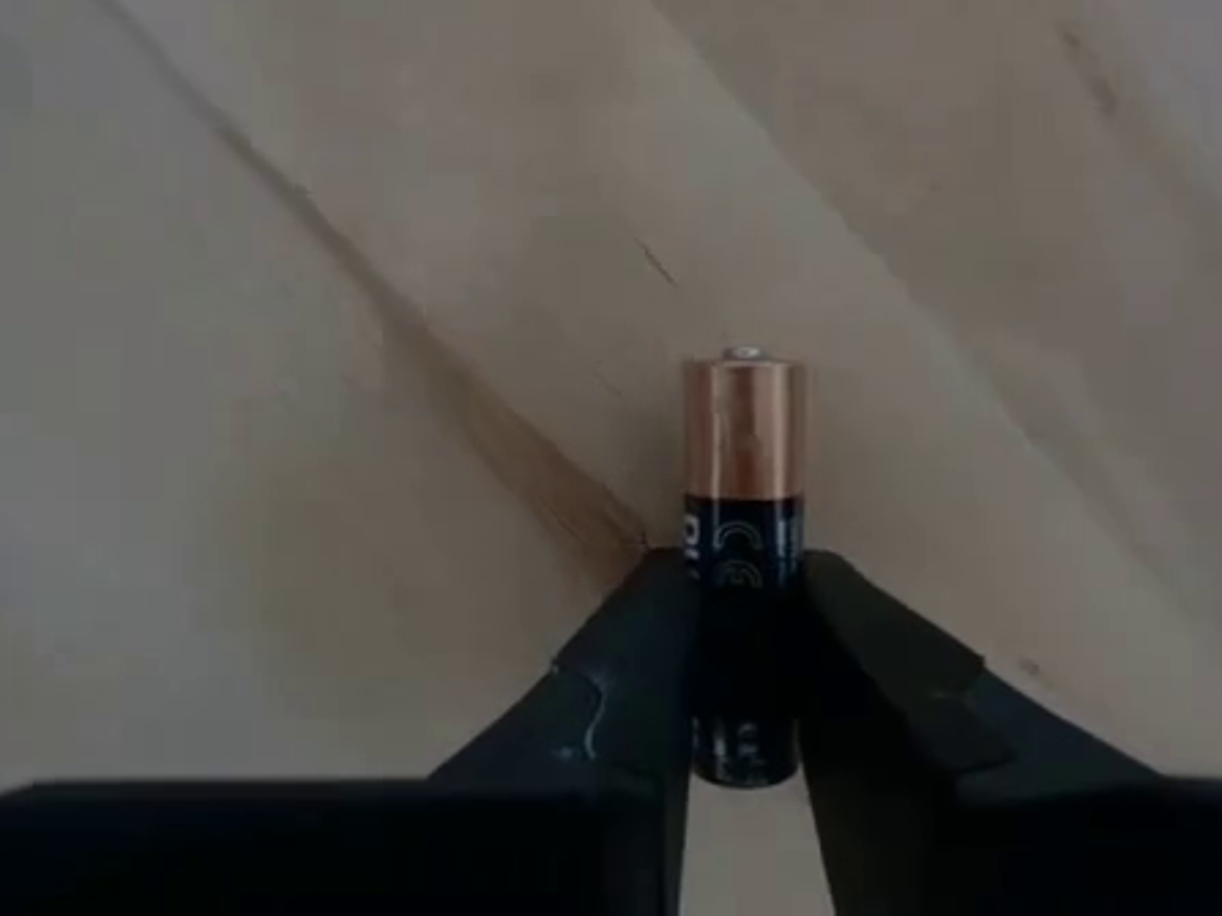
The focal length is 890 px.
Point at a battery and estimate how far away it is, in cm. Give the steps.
Position in the image: (744, 384)
Edges: (687, 567), (802, 567)
Span in pixels = 802 − 687 = 115 px
Physical span ≈ 1.2 cm
Depth = focal length × physical span / span in pixels = 890 × 1.2 / 115 = 9.3 cm
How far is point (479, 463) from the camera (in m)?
0.112
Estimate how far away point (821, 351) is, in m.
0.111
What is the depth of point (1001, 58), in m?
0.107
